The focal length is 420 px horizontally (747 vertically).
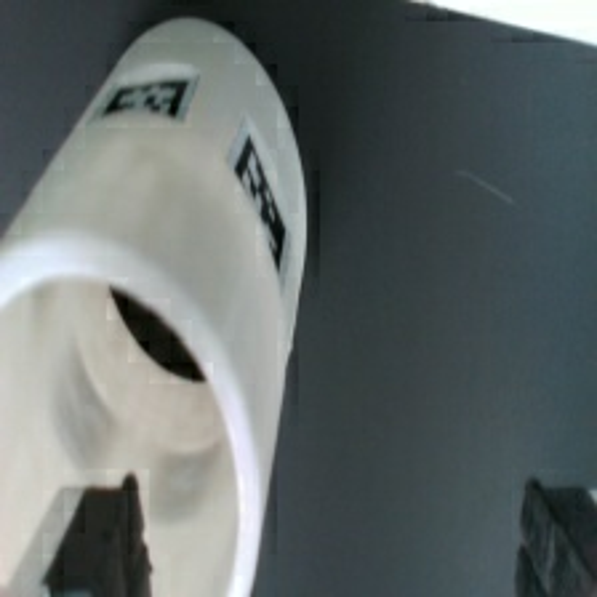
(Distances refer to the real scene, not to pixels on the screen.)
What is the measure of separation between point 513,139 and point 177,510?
15.0 cm

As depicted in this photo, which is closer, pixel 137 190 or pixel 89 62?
pixel 137 190

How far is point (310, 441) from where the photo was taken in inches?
7.74

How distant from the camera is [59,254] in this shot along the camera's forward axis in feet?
0.242

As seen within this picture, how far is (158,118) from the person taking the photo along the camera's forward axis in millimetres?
103

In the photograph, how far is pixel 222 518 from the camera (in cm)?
12.5

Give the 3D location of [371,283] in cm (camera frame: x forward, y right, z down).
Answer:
(18.2, 3.0, -0.2)

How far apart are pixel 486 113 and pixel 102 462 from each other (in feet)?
0.519

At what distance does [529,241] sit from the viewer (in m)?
0.180

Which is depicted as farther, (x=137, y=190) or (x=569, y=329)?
(x=569, y=329)

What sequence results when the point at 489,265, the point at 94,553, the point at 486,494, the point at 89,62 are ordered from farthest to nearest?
the point at 486,494
the point at 489,265
the point at 89,62
the point at 94,553

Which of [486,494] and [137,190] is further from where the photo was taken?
[486,494]

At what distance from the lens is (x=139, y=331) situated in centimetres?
18.0

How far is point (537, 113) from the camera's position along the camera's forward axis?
0.555 ft

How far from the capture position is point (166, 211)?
0.084 metres

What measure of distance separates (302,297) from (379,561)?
0.294 ft

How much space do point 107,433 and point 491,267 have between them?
0.156 meters

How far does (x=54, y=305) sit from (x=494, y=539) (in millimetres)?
202

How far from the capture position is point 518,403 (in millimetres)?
197

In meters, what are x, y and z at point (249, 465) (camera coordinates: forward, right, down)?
(0.083, -0.011, 0.019)

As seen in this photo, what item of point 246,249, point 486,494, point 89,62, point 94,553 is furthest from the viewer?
point 486,494

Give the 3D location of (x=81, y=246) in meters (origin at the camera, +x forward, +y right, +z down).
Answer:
(0.074, -0.039, -0.005)

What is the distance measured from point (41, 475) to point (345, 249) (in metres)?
0.116
